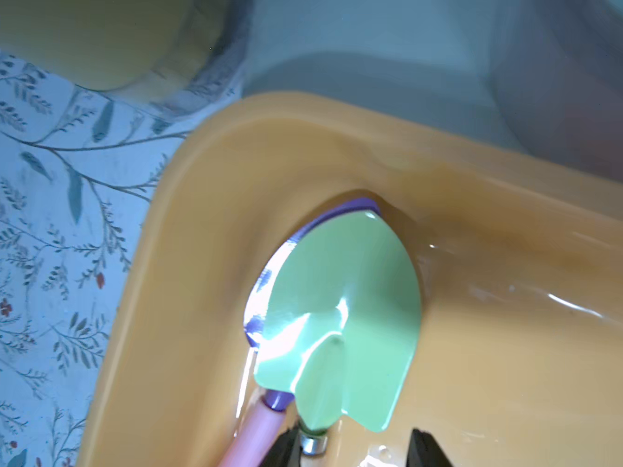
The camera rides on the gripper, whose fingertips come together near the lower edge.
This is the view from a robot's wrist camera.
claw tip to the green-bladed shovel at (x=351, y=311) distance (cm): 6.2
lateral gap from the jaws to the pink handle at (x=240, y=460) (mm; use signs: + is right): -61
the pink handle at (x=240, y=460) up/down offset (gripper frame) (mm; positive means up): -63
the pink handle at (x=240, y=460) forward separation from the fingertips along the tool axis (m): 0.039
